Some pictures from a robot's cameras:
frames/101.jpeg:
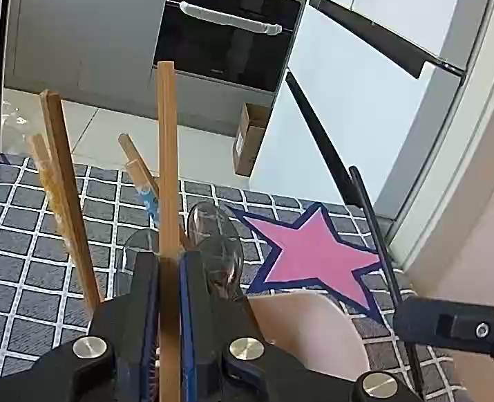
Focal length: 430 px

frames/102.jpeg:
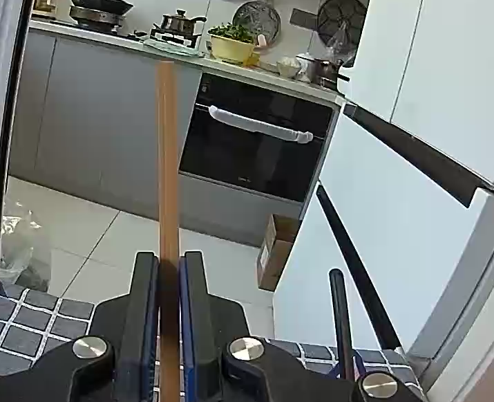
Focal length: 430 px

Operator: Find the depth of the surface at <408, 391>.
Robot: 7.1 centimetres
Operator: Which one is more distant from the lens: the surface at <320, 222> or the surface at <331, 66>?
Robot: The surface at <331, 66>
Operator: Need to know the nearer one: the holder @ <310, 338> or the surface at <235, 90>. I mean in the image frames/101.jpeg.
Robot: The holder @ <310, 338>
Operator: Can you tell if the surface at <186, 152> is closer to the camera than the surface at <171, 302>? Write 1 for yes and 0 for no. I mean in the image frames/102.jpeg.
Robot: 0
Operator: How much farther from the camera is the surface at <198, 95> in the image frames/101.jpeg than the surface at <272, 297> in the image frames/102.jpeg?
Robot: 28.7 centimetres
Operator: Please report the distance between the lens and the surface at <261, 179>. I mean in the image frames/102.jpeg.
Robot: 192.6 centimetres
